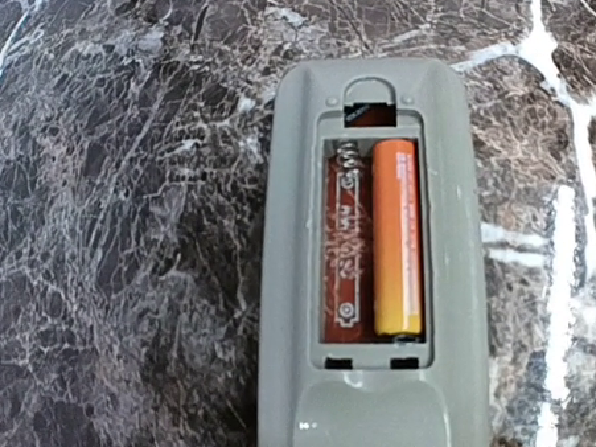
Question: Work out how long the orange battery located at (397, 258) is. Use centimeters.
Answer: around 4.3 cm

